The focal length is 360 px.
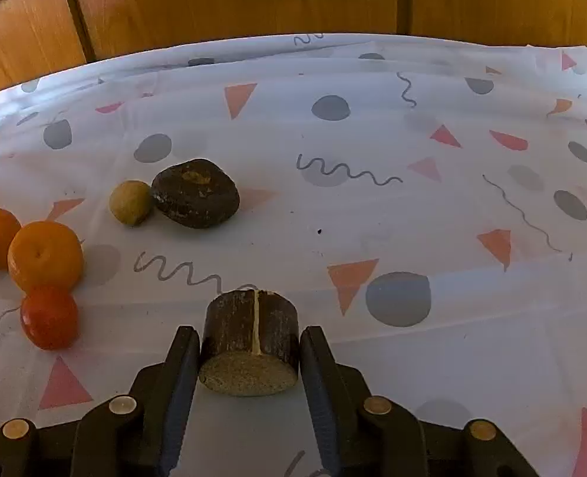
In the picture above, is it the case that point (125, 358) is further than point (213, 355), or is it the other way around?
point (125, 358)

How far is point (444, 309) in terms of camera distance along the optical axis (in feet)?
0.494

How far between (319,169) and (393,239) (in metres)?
0.071

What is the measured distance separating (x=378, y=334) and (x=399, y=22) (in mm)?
381

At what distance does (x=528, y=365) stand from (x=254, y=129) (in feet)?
0.759

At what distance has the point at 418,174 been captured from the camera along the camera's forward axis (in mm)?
220

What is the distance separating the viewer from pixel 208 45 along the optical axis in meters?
0.361

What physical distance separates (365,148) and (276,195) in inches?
3.02

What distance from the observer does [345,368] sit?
0.320ft

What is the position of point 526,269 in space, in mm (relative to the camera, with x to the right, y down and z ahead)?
(125, 16, 163)

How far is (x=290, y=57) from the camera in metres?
0.352

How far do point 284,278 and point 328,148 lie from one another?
0.366 ft

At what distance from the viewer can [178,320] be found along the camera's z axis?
0.493 ft

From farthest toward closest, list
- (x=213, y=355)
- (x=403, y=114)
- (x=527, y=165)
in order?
(x=403, y=114)
(x=527, y=165)
(x=213, y=355)

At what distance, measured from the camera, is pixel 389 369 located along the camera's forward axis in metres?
0.133

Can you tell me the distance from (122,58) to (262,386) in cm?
39.7

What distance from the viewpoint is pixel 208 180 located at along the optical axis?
0.188m

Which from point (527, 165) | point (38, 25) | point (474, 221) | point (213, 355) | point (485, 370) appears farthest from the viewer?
point (38, 25)

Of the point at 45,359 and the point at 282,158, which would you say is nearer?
the point at 45,359

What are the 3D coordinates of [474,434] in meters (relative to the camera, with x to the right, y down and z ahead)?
(0.043, 0.044, 0.067)

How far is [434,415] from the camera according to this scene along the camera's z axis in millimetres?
117

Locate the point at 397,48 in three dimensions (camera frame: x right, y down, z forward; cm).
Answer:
(12.2, -21.0, 35.6)

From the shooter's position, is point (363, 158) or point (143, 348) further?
point (363, 158)
